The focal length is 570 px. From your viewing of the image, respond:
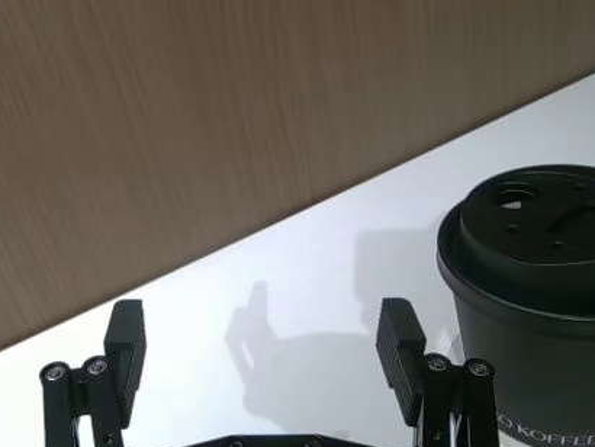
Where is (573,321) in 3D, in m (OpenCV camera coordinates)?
(0.087, 0.031, 0.190)

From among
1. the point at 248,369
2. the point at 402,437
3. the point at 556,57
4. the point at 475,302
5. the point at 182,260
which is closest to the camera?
the point at 475,302

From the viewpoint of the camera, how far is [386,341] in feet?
0.59

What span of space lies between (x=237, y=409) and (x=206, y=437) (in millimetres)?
21

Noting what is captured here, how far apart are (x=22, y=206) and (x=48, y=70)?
0.09 m

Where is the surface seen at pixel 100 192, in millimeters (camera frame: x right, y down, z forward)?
(-127, -20, 359)

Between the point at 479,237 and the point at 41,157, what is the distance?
253mm

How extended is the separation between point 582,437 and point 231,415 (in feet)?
0.51

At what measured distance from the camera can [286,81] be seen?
0.40 m

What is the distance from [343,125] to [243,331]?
0.18 m

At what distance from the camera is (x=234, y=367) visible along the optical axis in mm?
321

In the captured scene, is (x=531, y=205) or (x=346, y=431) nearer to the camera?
(x=531, y=205)

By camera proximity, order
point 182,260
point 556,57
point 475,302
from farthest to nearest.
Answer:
point 556,57 > point 182,260 > point 475,302

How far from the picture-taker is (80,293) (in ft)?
1.25

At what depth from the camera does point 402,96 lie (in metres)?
0.46

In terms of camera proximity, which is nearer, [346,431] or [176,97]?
[346,431]

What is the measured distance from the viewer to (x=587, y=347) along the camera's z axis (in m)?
0.20

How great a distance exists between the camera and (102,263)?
0.38m

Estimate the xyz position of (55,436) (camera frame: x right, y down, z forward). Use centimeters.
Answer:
(-6.2, 5.5, 14.3)

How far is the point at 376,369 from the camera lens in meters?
0.31

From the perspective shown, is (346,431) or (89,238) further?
(89,238)

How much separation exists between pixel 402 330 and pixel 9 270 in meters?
0.28

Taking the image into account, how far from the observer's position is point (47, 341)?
0.36 meters
